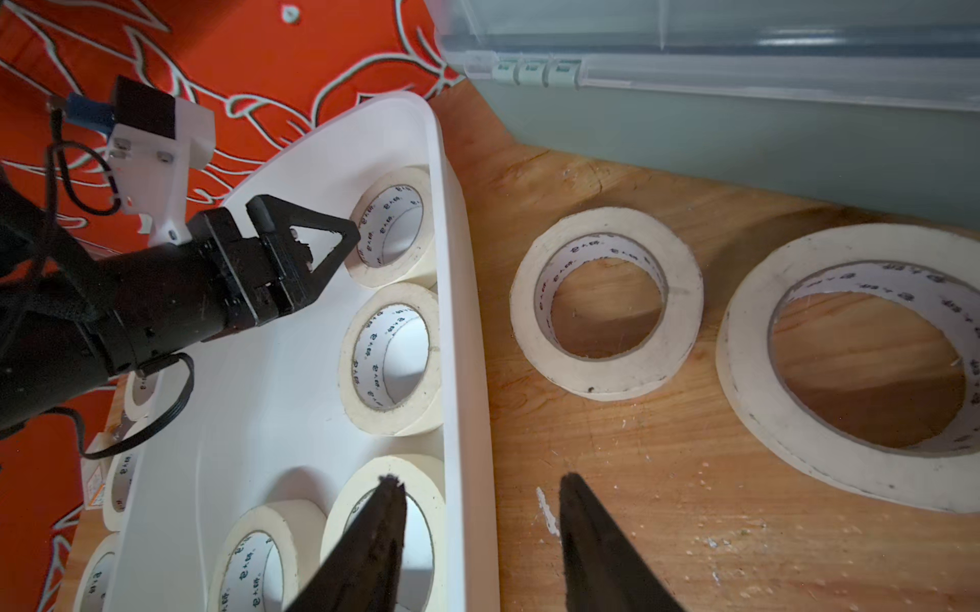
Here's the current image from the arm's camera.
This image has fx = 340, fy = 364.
Q: How far past the fingertips, in the pointing direction, is the white screwed bracket located at column 158, row 143?
A: 7.1 inches
Q: Please tell me if, in the camera image, the end effector must shift up or down to be aimed at the white screwed bracket located at column 158, row 143.
A: Up
Q: So is the white screwed bracket located at column 158, row 143 left of the fingers, or right of them?
A: Left
